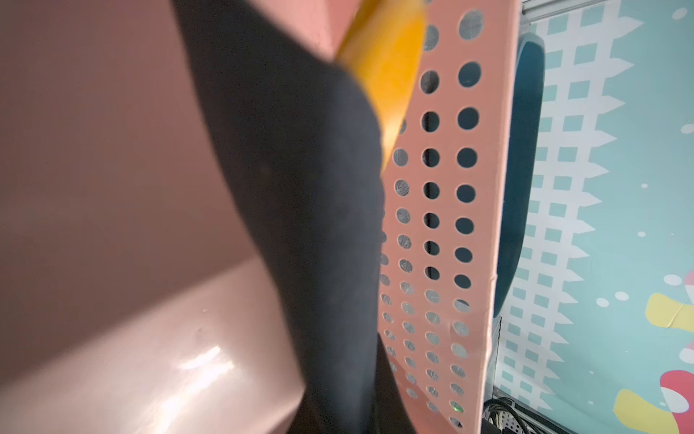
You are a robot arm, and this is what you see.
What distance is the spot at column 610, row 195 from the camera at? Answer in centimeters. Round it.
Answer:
Roughly 50 cm from the viewpoint.
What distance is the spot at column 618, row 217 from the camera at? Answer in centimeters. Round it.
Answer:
Roughly 50 cm from the viewpoint.
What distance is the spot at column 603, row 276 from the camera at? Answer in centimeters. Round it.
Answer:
Roughly 55 cm from the viewpoint.
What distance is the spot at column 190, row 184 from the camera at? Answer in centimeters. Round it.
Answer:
Roughly 9 cm from the viewpoint.
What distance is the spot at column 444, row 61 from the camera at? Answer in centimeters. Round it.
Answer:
Roughly 10 cm from the viewpoint.
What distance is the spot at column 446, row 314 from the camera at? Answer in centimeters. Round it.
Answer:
Roughly 14 cm from the viewpoint.
